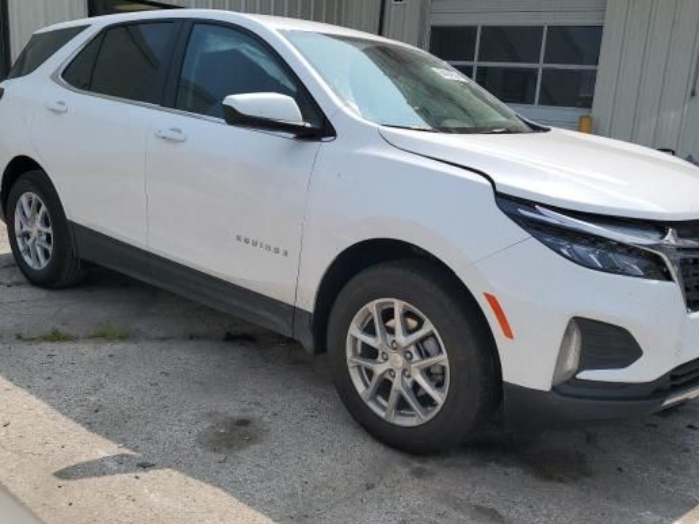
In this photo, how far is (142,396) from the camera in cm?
325

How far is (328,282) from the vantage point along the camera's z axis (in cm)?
295

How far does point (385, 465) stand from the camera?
2.78m

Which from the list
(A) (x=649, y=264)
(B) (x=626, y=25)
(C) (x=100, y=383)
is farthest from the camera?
(B) (x=626, y=25)

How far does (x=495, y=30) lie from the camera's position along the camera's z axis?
1001cm

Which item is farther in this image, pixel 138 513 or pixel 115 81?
pixel 115 81

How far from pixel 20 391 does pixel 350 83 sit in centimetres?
213

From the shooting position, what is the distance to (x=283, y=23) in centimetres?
341

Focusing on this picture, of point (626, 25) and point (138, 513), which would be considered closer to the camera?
point (138, 513)

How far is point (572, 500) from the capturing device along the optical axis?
2642mm

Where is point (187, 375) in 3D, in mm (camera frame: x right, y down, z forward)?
(-839, 588, 3514)

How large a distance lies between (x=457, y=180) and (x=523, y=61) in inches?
319

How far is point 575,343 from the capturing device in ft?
7.76

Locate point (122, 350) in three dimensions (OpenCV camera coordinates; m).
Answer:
(-1.26, 0.49, 3.78)

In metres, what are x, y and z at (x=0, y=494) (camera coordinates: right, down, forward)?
(-0.64, 0.43, 1.26)

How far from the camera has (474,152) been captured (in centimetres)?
262

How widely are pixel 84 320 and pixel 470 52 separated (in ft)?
26.2

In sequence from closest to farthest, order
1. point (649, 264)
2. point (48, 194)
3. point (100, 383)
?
point (649, 264) < point (100, 383) < point (48, 194)

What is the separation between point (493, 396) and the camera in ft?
8.47

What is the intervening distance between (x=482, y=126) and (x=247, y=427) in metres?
1.84

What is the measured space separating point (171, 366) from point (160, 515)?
1290mm

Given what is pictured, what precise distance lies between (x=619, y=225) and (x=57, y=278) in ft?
11.8

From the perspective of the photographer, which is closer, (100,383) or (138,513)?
(138,513)
